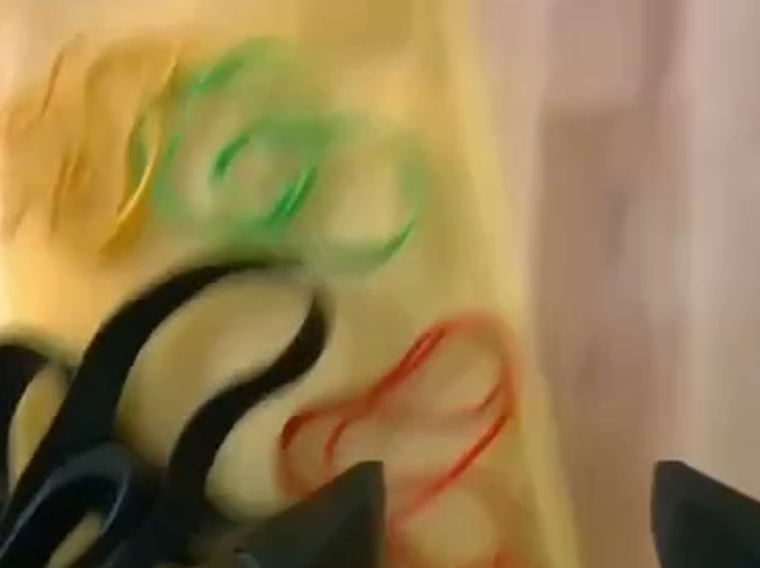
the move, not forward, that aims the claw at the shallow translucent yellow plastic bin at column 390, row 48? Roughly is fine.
0.04m to the left and 0.08m up
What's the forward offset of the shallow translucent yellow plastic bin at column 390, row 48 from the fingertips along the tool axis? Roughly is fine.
0.15m
